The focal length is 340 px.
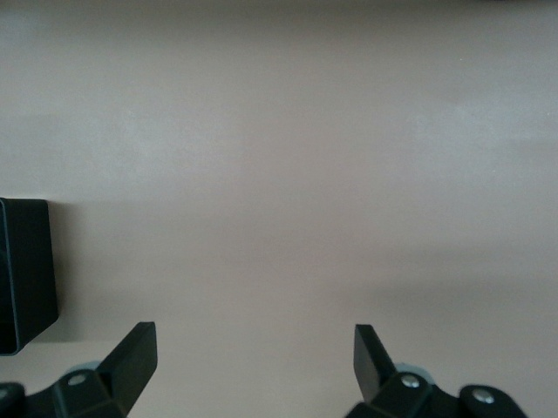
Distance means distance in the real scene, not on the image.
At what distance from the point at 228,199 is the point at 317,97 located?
0.23m

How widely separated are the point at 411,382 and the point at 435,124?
543mm

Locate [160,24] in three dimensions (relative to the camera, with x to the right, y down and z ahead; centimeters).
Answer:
(-20.1, -31.0, 55.8)

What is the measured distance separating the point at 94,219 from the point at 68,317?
7.26 inches

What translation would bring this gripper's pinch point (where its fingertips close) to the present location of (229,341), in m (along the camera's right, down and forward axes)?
(-0.080, 0.173, 0.432)

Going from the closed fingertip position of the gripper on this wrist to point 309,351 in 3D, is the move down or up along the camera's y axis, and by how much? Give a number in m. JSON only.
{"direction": "down", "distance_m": 0.190}

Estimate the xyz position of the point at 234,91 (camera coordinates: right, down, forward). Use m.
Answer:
(-0.077, -0.200, 0.563)

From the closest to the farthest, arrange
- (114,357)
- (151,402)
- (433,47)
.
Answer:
(114,357), (433,47), (151,402)

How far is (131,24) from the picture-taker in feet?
1.83

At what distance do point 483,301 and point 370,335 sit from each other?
1.833ft

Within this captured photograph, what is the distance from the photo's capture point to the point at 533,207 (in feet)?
1.86

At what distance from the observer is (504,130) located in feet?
1.83

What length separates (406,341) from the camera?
1.931 ft

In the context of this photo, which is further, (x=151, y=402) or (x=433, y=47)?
(x=151, y=402)

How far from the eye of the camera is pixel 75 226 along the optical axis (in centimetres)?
58.6

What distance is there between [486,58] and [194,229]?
1.855 feet

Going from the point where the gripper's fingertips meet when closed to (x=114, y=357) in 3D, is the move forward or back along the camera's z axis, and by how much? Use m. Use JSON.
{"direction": "back", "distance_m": 0.044}

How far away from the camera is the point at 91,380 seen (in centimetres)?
10.5

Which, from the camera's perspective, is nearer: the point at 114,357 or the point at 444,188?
the point at 114,357

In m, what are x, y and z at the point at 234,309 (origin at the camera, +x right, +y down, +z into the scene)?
(-0.081, 0.174, 0.591)

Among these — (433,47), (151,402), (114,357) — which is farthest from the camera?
(151,402)

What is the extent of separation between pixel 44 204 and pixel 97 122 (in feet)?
0.56

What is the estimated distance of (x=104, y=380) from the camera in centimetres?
11.5

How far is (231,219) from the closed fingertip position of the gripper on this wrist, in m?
0.42

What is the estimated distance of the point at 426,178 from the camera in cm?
56.7

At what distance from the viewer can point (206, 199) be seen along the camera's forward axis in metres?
0.58
